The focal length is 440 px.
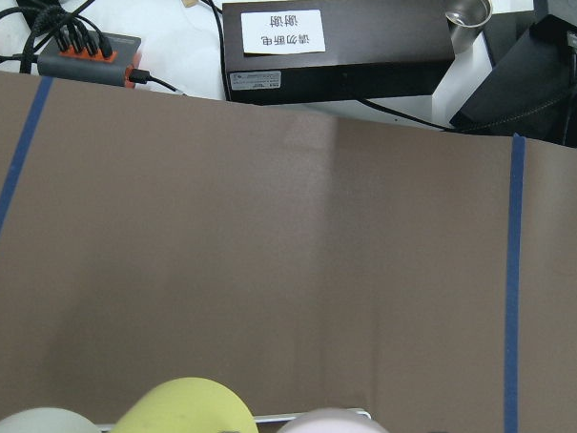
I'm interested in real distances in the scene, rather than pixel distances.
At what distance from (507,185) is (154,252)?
0.288m

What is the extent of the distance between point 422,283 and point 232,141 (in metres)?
0.189

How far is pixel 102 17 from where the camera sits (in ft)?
1.674

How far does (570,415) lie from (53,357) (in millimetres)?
373

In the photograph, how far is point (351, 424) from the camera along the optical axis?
13.0cm

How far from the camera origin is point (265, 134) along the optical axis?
0.367 metres

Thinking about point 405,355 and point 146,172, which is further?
point 146,172

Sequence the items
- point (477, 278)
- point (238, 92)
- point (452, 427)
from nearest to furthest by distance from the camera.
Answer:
1. point (452, 427)
2. point (477, 278)
3. point (238, 92)

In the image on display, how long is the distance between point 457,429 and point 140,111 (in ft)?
1.132

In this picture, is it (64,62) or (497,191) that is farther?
(64,62)

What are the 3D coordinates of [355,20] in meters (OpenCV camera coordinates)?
(0.068, -0.198, 0.443)

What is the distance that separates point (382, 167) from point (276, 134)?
93 mm

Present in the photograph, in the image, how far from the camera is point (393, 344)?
325 millimetres

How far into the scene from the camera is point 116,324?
1.061 feet

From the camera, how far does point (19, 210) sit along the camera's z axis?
0.344m

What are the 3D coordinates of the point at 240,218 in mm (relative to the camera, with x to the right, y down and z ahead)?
(-37, 2, 347)

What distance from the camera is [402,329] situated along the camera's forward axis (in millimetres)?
328

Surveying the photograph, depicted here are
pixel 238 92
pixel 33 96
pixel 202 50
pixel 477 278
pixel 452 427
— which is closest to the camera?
pixel 452 427

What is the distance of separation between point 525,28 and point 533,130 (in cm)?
15.1

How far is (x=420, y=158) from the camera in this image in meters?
0.364

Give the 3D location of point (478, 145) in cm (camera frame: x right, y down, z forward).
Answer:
(15.9, -6.0, 36.8)

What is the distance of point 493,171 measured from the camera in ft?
1.189

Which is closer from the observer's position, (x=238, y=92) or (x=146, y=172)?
(x=146, y=172)
